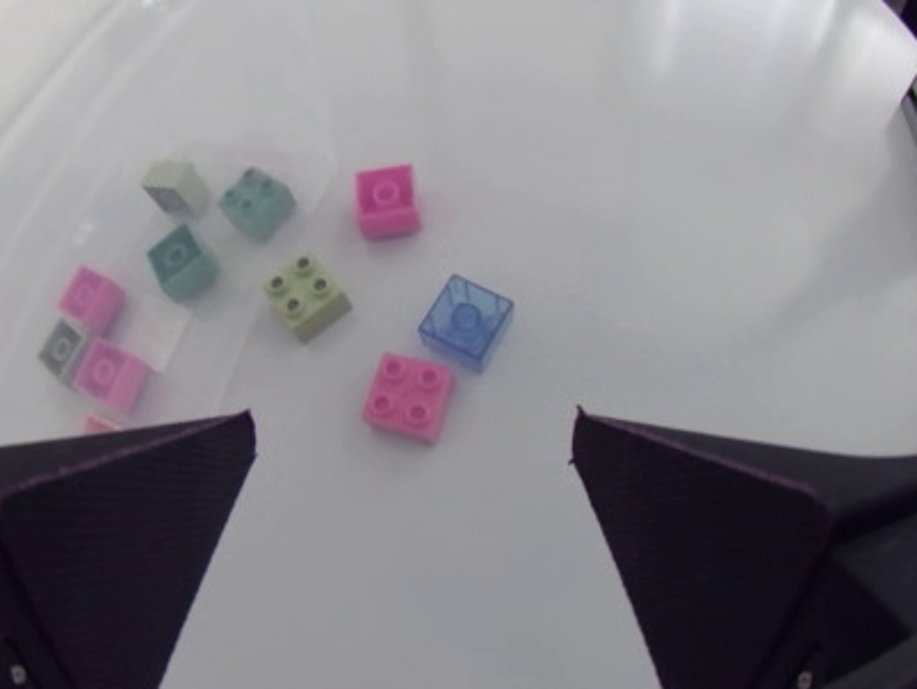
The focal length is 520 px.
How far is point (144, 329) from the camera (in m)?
0.27
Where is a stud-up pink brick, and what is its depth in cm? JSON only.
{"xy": [110, 373], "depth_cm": 23.7}
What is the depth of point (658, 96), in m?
0.30
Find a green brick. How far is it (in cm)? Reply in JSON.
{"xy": [309, 300], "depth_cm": 24.4}
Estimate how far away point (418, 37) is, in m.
0.36
